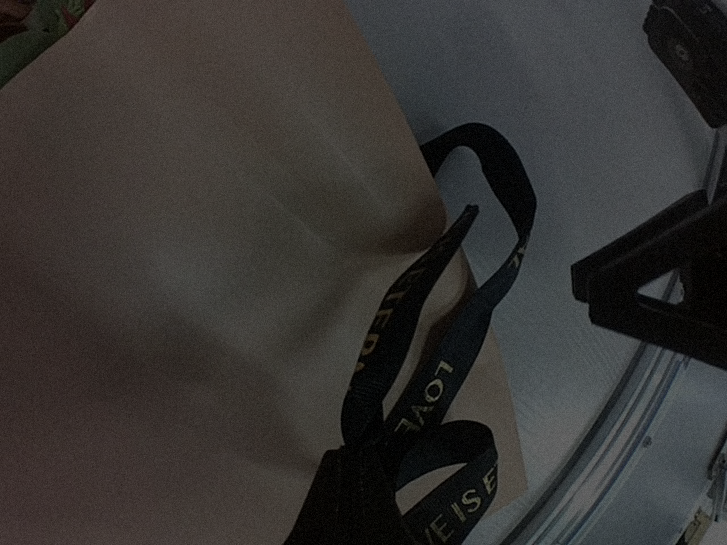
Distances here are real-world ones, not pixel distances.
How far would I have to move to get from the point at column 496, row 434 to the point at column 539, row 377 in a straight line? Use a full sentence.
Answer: The point at column 539, row 377 lies at a distance from the point at column 496, row 434 of about 6.4 centimeters.
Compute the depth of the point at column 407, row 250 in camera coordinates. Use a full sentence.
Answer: Along the camera's viewing axis, the point at column 407, row 250 is 14.5 centimeters out.
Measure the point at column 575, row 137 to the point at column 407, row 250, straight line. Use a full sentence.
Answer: Measured point to point, the point at column 575, row 137 and the point at column 407, row 250 are 16.0 centimeters apart.
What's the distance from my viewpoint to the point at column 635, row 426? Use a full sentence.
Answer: The point at column 635, row 426 is at a depth of 25.4 centimeters.
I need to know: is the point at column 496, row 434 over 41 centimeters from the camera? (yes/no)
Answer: no
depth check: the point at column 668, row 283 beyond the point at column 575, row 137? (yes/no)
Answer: yes
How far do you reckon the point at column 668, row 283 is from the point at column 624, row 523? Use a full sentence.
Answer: The distance of the point at column 668, row 283 from the point at column 624, row 523 is about 26.8 centimeters.
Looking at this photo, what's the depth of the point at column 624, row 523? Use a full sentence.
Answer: The point at column 624, row 523 has a depth from the camera of 28.6 centimeters.
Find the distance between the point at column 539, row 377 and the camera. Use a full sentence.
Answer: The range from the camera to the point at column 539, row 377 is 21.8 centimeters.
